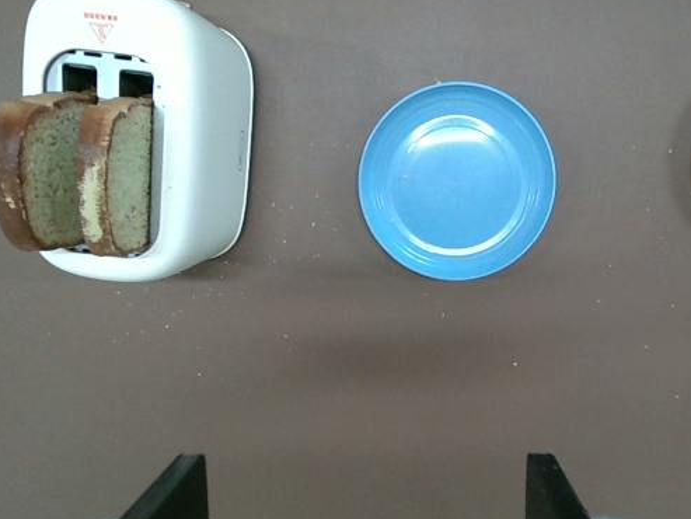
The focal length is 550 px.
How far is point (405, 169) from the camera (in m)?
0.56
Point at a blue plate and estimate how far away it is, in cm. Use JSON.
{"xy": [459, 173], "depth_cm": 56.1}
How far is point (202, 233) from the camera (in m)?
0.45
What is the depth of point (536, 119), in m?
0.56
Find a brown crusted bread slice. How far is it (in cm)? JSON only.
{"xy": [31, 156], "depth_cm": 34.0}
